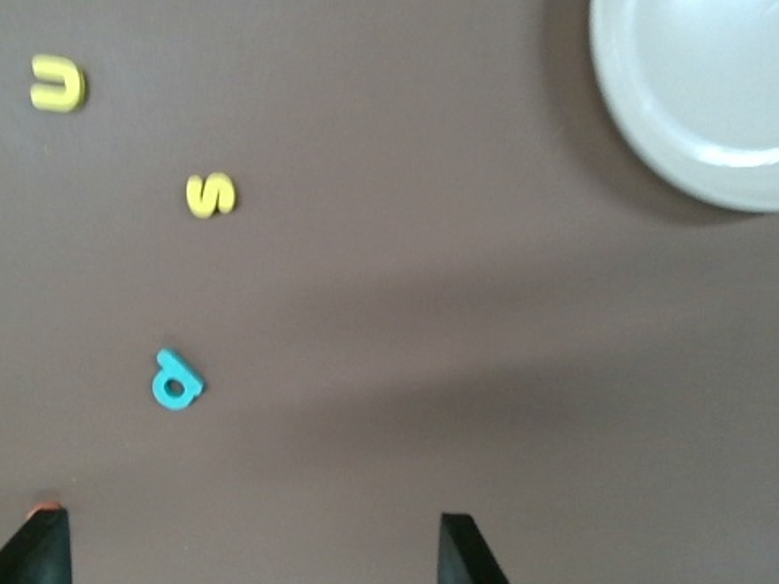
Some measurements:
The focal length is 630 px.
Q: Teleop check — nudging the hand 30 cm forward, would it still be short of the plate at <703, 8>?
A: No.
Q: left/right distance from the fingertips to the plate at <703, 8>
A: Right by 0.209 m.
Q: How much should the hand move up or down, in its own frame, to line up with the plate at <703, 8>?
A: Up by 0.184 m.
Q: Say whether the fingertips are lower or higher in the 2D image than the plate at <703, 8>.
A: Lower.
